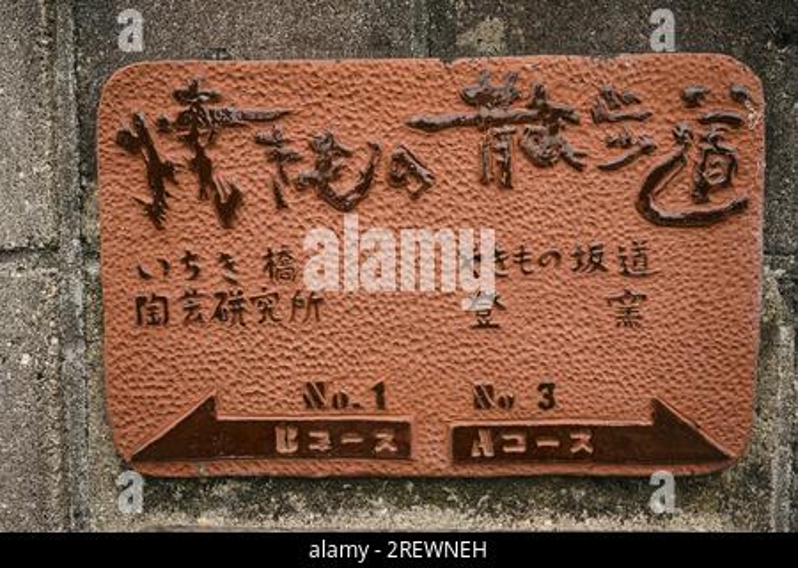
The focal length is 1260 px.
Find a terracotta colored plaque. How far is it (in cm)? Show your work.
Position in the image: (449, 338)
Edge pixels: (103, 268), (758, 258)
Span in pixels = sqrt((758 - 103)**2 + (268 - 258)**2) = 655 px
Physical span ~ 41.5 cm
Distance from the camera = focal length * physical span / span in pixels = 1260 * 41.5 / 655 = 79.8 cm
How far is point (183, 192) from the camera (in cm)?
79.8
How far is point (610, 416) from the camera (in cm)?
79.9
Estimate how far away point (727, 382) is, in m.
0.797
